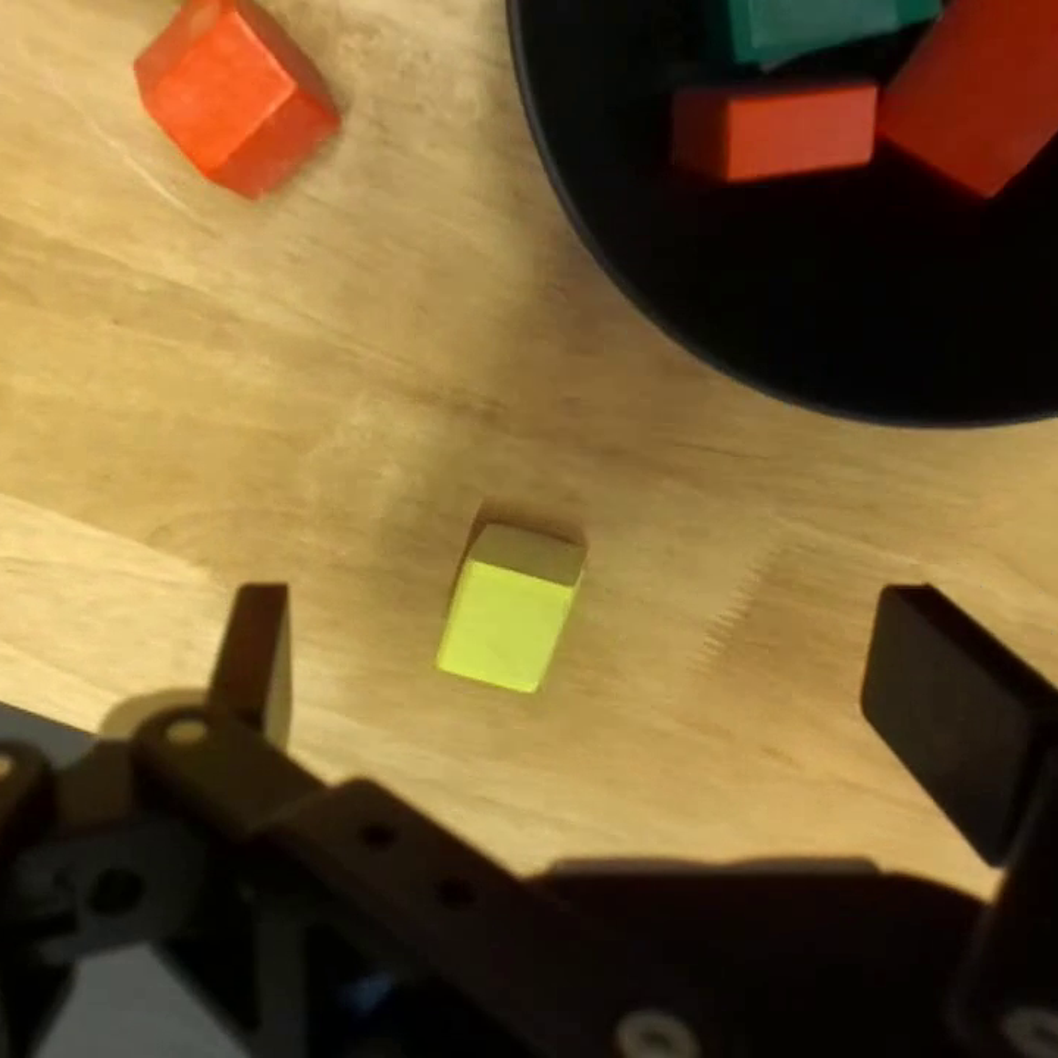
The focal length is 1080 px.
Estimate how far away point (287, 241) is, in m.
0.270
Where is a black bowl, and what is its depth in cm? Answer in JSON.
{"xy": [917, 306], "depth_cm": 22.2}
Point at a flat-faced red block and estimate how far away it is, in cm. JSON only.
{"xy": [238, 100], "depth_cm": 22.4}
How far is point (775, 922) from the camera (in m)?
0.090
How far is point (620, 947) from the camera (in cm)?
7.6
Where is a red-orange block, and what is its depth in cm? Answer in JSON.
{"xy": [767, 130], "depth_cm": 21.6}
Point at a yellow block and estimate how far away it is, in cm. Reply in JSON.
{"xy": [519, 578], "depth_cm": 27.0}
